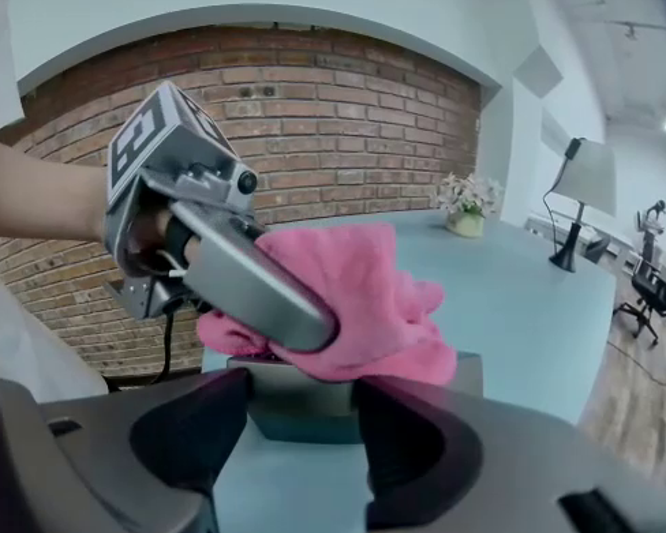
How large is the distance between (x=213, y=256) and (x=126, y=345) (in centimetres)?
107.1

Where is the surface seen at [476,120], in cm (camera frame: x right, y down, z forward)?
(76.1, -74.3, 82.9)

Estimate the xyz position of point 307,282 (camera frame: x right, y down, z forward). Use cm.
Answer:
(-1.4, 0.9, 11.1)

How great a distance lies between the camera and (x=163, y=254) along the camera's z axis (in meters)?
0.109

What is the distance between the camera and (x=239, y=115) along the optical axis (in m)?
0.491

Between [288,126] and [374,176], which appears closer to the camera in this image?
[288,126]

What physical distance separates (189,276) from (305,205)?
2.107ft

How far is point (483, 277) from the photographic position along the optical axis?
0.402 metres

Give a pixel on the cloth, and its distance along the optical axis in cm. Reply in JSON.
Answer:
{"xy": [382, 308], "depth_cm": 10.1}

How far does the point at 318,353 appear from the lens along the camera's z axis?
0.106 m

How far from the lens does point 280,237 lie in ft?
0.385

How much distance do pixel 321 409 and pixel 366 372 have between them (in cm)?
3.5

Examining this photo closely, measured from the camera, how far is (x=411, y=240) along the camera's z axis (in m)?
0.570

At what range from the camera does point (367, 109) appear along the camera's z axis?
0.631 meters

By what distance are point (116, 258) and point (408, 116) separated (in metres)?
0.956

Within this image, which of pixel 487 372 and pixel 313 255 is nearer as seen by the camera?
pixel 313 255

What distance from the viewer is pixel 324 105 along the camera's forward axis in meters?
0.573

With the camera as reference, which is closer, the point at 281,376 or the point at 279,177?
the point at 281,376
